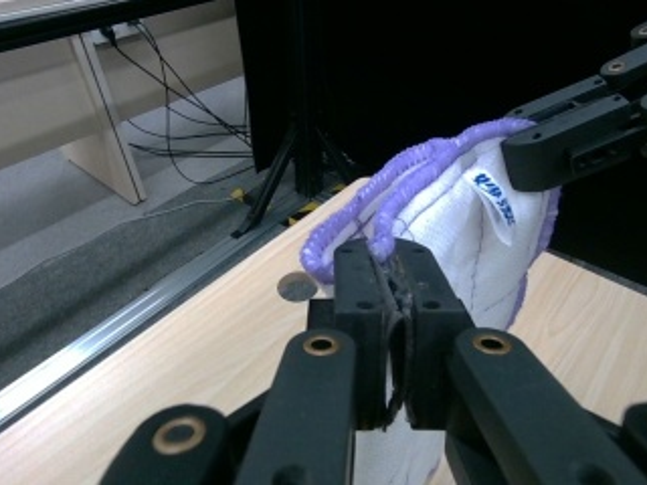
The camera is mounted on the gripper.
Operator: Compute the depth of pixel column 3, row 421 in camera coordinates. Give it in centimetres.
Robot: Looking through the camera, pixel column 3, row 421 is about 105.6 centimetres away.
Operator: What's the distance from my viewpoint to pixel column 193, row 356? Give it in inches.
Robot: The z-distance from the camera to pixel column 193, row 356 is 18.0 inches.
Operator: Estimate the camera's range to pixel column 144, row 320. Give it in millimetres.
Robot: Looking through the camera, pixel column 144, row 320 is about 1275 millimetres away.
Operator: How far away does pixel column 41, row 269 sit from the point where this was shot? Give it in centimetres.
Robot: Looking through the camera, pixel column 41, row 269 is about 145.1 centimetres away.
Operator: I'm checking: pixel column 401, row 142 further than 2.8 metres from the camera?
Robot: no
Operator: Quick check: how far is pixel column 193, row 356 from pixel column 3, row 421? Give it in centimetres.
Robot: The actual distance between pixel column 193, row 356 and pixel column 3, row 421 is close to 91.2 centimetres.
